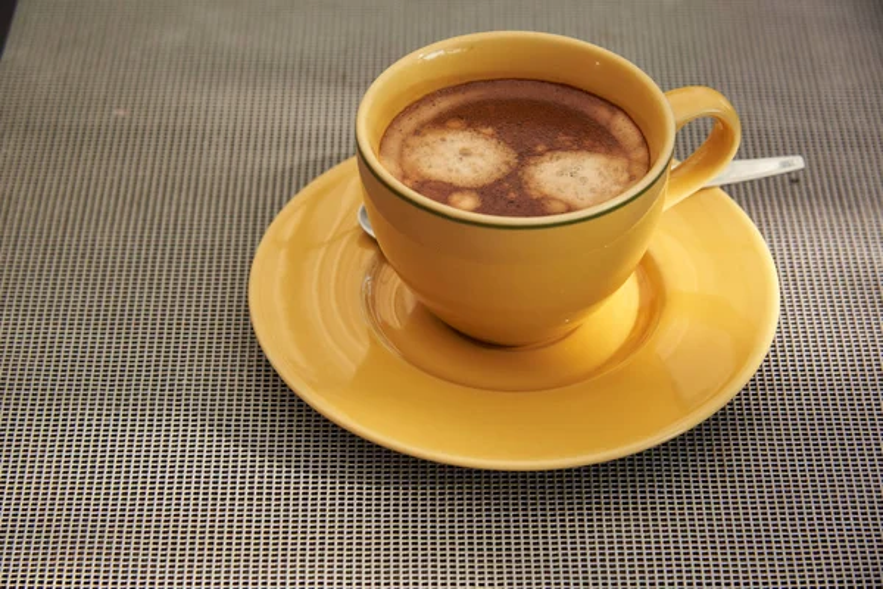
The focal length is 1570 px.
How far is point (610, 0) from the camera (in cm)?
60.5
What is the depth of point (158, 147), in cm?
54.2
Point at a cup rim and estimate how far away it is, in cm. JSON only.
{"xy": [504, 220], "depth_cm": 39.3}
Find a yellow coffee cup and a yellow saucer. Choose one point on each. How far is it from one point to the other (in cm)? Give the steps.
Yellow coffee cup: pixel (533, 249), depth: about 39.8 cm
Yellow saucer: pixel (509, 389), depth: about 43.3 cm
Gap across the image: about 3.8 cm
Depth gap = 43.3 - 39.8 = 3.5 cm
Distance = sqrt(gap across the image^2 + depth gap^2) = sqrt(3.8^2 + 3.5^2) = 5.2 cm
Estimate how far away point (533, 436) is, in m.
0.408
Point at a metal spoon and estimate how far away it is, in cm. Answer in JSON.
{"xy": [724, 178], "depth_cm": 49.4}
